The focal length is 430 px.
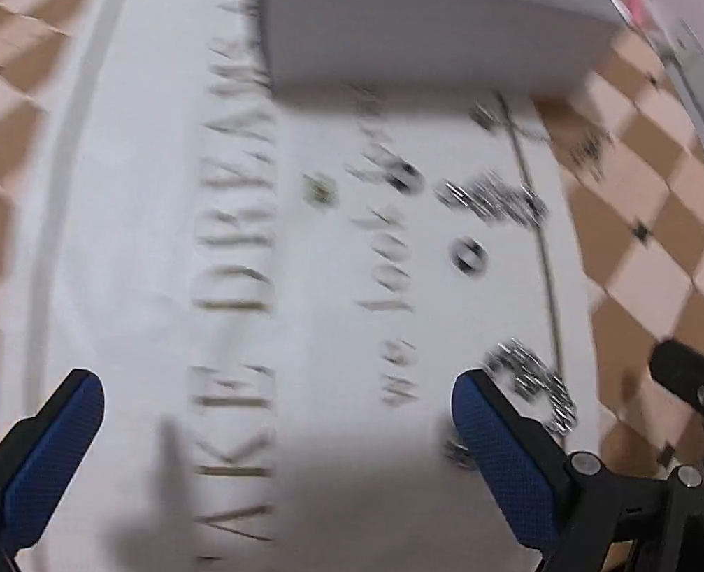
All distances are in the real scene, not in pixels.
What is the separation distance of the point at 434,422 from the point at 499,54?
0.547 feet

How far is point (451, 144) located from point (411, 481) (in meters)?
0.151

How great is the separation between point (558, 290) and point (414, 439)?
0.094 m

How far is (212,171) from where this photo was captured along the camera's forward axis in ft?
0.579

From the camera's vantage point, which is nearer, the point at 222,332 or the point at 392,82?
the point at 222,332

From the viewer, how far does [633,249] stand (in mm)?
199

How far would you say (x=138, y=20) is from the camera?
196mm

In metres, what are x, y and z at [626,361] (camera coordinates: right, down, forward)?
(0.139, 0.040, 0.182)

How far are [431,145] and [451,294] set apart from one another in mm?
72

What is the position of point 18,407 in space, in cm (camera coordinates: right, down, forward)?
(-13.9, 5.7, 13.8)

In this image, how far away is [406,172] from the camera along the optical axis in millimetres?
189

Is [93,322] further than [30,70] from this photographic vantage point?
No

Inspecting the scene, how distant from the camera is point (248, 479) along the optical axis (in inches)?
5.82

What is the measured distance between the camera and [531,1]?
14.1 cm

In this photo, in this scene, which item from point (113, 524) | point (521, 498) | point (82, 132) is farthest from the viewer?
point (82, 132)

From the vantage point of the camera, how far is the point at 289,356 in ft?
0.531

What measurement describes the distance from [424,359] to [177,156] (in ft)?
0.457

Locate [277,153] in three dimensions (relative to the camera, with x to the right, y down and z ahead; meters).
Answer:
(-0.032, -0.059, 0.183)

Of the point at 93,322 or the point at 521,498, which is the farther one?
the point at 93,322

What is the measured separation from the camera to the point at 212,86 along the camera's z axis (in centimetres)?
18.9

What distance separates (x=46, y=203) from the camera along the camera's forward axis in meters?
0.161

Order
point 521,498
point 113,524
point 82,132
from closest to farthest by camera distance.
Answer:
point 521,498, point 113,524, point 82,132

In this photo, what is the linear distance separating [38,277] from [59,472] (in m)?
0.118
